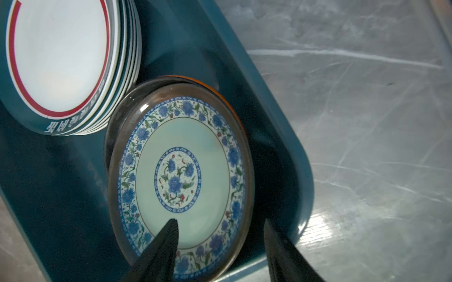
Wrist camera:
The forward offset of the teal floral plate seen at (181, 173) from the gripper's fingertips along the gripper's axis is 2 in.
The forward offset of the plastic bin seen at (52, 171) from the gripper's fingertips along the gripper's axis is 3 in.
Centering the tool tip on the plastic bin seen at (52, 171) calls for a sideways translation of 8 in left.
In the photo, the teal floral plate is found to the left of the gripper.
